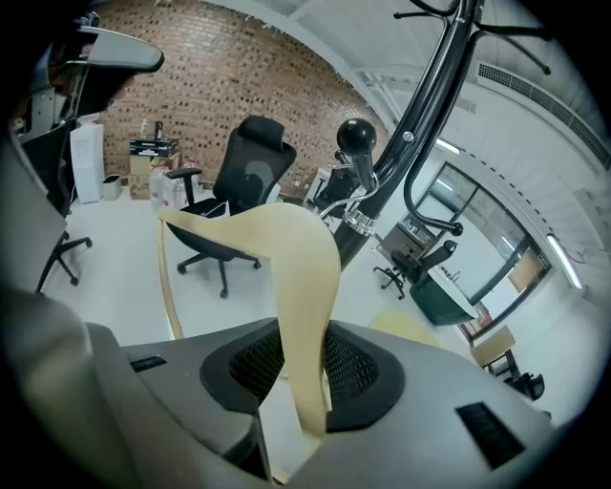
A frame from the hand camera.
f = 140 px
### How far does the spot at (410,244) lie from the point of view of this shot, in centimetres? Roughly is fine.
406 cm.

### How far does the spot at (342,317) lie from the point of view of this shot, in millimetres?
2227 mm.

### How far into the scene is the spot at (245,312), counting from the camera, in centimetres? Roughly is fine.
163 cm.

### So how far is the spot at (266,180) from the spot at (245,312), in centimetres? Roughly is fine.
156 cm.

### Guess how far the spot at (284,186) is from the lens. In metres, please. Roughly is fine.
4.36 m.

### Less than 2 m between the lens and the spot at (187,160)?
No.

